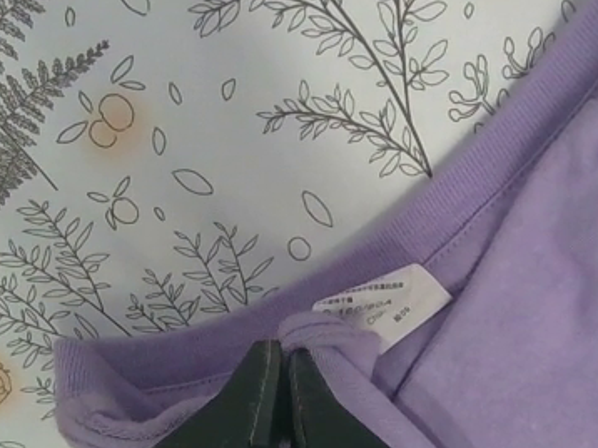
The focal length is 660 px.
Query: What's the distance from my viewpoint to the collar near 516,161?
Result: Its depth is about 16.3 cm.
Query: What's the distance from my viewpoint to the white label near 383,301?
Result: Its depth is about 16.5 cm.
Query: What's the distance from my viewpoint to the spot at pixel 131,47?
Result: Its depth is about 15.7 cm.
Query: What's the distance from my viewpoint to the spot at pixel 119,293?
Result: Its depth is about 17.0 cm.
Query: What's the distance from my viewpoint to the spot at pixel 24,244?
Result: Its depth is about 16.6 cm.
